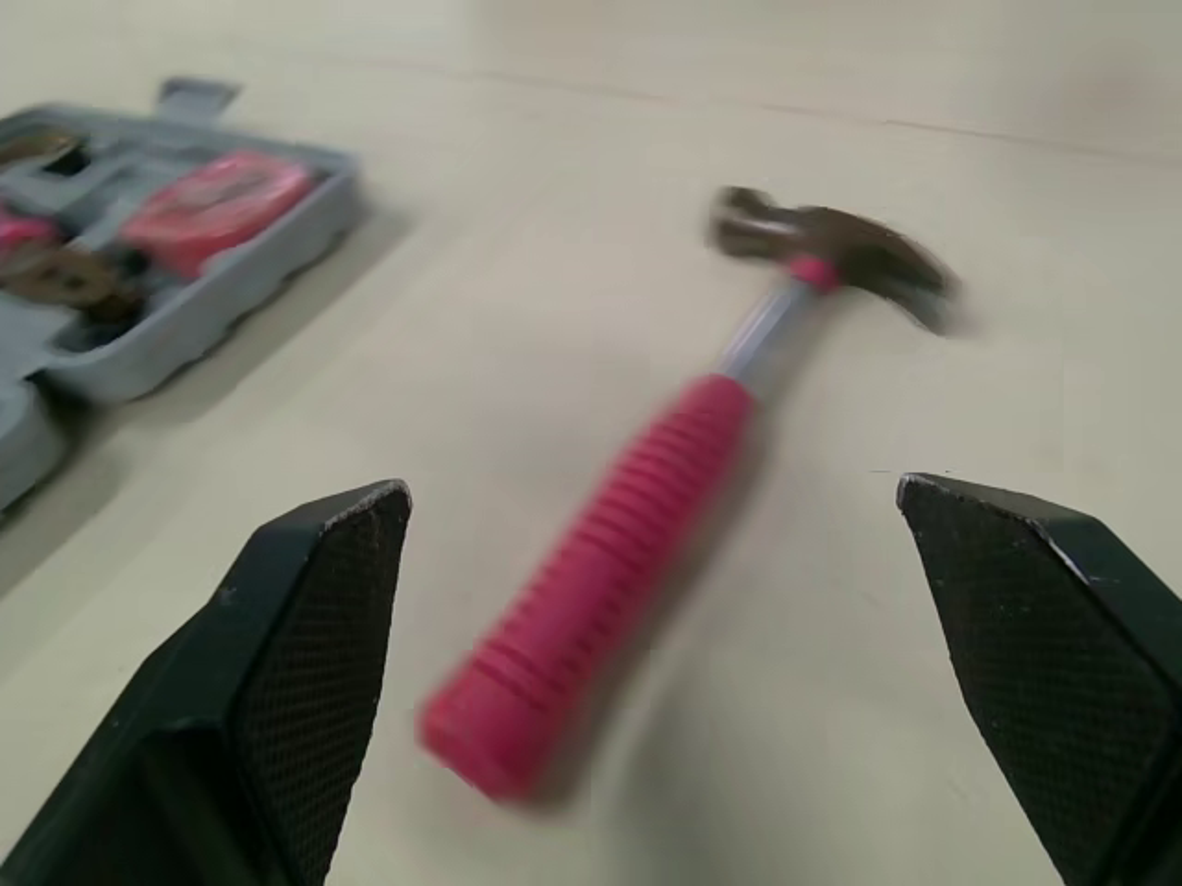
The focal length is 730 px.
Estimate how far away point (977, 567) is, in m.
0.082
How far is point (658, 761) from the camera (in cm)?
11.5
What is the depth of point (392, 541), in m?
0.094
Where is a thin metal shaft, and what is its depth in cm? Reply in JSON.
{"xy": [782, 312], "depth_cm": 17.9}
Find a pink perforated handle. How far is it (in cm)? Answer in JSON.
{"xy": [494, 724], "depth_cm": 11.2}
